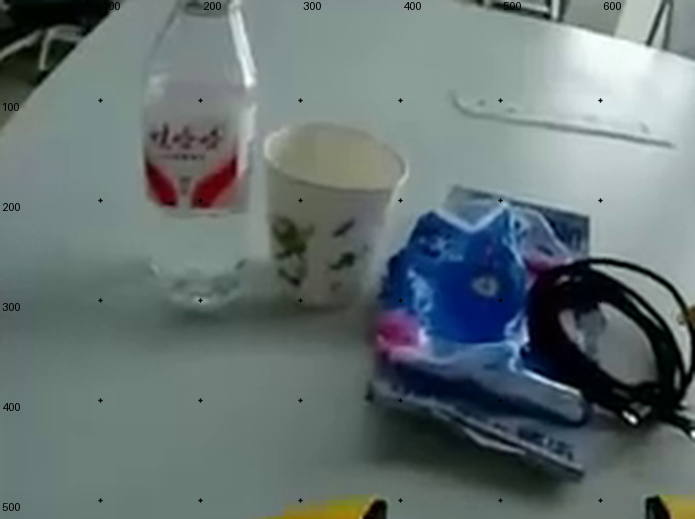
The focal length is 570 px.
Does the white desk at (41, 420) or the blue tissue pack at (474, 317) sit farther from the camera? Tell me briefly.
I think the blue tissue pack.
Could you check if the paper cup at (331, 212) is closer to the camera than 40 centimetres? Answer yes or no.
yes
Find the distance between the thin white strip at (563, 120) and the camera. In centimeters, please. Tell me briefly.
Around 60.0 centimetres.
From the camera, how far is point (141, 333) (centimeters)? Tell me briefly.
27.8 centimetres.
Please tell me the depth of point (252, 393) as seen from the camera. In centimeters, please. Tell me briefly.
Somewhere near 25.9 centimetres.
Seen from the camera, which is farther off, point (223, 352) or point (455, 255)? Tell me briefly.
The more distant is point (455, 255).
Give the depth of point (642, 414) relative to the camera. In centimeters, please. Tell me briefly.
Roughly 24.0 centimetres.
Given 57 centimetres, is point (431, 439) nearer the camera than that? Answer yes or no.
yes
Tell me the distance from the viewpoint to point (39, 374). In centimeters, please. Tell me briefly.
Approximately 24.7 centimetres.
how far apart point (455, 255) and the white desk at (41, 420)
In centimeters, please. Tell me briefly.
I get 24.0 centimetres.
